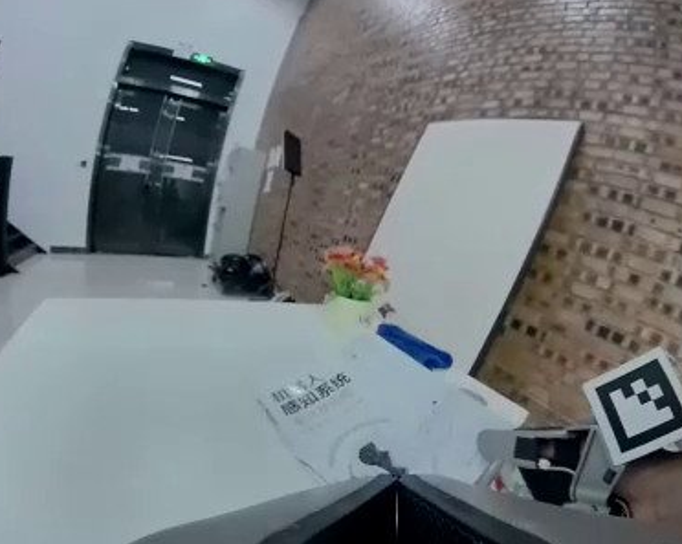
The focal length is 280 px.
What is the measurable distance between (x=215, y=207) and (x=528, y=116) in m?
4.82

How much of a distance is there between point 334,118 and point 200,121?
9.750ft

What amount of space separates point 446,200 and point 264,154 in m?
3.60

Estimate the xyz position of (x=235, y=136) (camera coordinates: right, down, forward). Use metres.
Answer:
(-1.831, -2.367, 4.747)

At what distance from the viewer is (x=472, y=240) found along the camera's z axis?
1.13 metres

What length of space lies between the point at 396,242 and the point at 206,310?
1.09 metres

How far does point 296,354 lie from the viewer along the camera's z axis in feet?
1.55

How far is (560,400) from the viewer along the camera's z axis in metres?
0.85

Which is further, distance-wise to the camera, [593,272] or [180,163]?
[180,163]

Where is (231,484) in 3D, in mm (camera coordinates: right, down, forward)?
(-104, 177, 194)

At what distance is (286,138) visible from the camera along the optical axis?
103.34 inches

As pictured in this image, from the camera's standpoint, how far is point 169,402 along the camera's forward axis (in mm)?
283

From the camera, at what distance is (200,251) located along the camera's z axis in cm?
489.7

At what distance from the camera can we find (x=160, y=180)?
4.30m

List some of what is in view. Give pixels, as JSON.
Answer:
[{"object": "book", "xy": [351, 413]}]

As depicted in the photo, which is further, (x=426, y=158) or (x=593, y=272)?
(x=426, y=158)

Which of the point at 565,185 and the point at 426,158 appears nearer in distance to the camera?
the point at 565,185

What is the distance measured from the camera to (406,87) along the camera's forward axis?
193.1 cm
